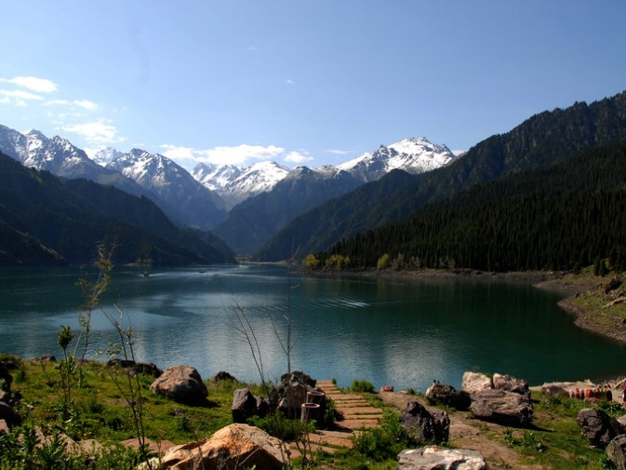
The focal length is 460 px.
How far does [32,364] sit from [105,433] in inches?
482

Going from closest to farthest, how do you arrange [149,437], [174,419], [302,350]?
[149,437] → [174,419] → [302,350]

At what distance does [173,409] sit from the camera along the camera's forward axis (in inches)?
659

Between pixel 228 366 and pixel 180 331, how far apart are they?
2127 cm

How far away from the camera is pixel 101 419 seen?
13856 mm

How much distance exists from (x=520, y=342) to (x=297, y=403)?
51278mm

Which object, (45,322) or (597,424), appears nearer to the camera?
(597,424)

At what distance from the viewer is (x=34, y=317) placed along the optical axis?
74.7 meters

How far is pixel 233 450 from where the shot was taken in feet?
32.1

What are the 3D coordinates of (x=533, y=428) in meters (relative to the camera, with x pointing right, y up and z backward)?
(9.52, -8.37, -19.21)

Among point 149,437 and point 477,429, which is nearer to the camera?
point 149,437

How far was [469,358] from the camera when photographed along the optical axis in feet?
167

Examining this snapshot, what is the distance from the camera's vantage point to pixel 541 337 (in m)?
62.6

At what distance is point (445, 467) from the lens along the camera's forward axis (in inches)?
466

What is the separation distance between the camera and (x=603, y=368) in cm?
4614

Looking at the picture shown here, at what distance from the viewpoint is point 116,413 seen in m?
14.5

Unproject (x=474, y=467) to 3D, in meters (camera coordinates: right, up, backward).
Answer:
(4.22, -6.07, -11.64)

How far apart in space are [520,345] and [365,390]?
1594 inches

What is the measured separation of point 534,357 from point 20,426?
53.5 m

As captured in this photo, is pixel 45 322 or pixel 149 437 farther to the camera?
pixel 45 322

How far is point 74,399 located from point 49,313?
7543 cm

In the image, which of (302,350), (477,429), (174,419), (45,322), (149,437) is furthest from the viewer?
(45,322)

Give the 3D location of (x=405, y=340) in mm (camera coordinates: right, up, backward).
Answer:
(12407, -14185, -60797)
